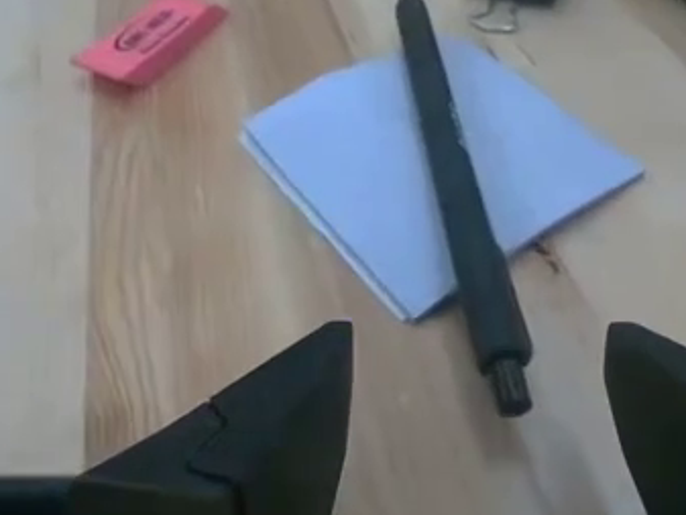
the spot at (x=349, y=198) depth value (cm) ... 16.2
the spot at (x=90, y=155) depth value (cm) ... 18.6
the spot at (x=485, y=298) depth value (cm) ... 12.7
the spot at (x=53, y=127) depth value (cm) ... 19.4
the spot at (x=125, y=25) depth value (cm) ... 21.4
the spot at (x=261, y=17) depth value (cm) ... 22.5
